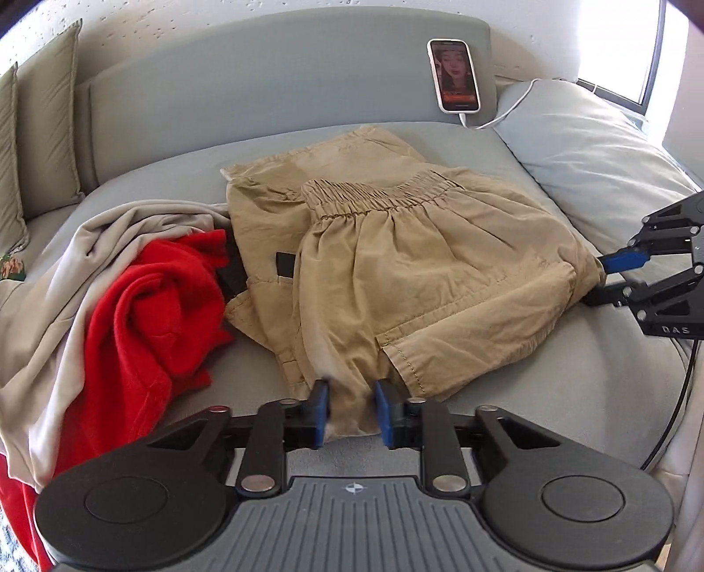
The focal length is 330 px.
farther from camera: the point at <463, 372> than the red garment at <145, 317>? Return a boolean.
Answer:
true
The phone at <454, 75> vs the pale pillow at <607, 163>: how much deeper into the scene is the first in cm? A rough figure will do.
Answer:
roughly 15 cm
Need depth of the point at <621, 417> from the camera. (in cm) A rough figure will do.
Answer:
roughly 16 cm
Can you see whether the point at <552, 86> or the point at <360, 410> is farther from the camera?
Answer:
the point at <552, 86>
Let me know the depth of the point at <196, 303>. (in cm) A rough figure will do.
Answer:
roughly 17 cm
What distance is the grey sofa seat at <550, 387> from the camera at in cm? A rough figure will do.
Answer:
roughly 18 cm
i need the depth for the point at <353, 29>
(in cm) A rough figure will do.
Answer:
roughly 45 cm
Between the phone at <454, 75> and the point at <621, 417>, how far is it in cm? A rough figure will do.
Answer:
roughly 60 cm
